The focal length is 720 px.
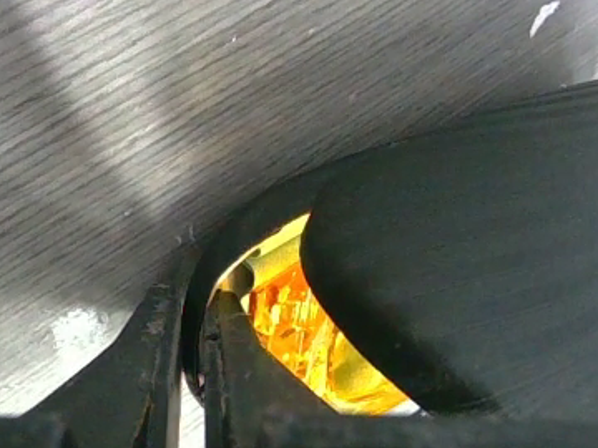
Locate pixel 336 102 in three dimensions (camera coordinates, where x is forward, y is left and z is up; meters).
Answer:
(0.147, -0.007, 0.025)

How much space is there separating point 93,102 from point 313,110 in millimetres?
51

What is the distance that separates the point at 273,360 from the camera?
0.10m

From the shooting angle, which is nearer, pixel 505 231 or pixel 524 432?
pixel 524 432

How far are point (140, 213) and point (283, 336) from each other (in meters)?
0.04

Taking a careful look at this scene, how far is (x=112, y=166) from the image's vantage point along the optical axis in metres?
0.12

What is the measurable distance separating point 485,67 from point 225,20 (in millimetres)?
86

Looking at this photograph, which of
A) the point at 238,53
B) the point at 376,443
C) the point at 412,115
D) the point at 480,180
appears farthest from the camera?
the point at 412,115

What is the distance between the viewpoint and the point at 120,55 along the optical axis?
0.343 feet

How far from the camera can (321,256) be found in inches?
4.87

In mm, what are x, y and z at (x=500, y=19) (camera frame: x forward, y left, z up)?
(171, -45, 47)

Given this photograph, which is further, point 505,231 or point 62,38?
point 505,231

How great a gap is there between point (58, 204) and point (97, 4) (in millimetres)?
34

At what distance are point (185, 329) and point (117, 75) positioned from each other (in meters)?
0.04

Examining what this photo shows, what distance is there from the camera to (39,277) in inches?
4.76

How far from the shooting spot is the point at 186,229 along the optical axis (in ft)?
0.46

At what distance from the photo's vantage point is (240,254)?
0.453ft

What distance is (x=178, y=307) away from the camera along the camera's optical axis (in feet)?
0.41

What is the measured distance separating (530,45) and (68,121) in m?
0.13

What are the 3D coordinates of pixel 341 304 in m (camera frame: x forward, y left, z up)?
(0.121, -0.006, -0.013)

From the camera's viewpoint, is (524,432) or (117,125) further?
(117,125)

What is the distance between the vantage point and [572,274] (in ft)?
0.43

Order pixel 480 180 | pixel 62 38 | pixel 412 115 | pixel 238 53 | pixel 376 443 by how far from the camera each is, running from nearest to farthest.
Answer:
pixel 376 443, pixel 62 38, pixel 238 53, pixel 480 180, pixel 412 115
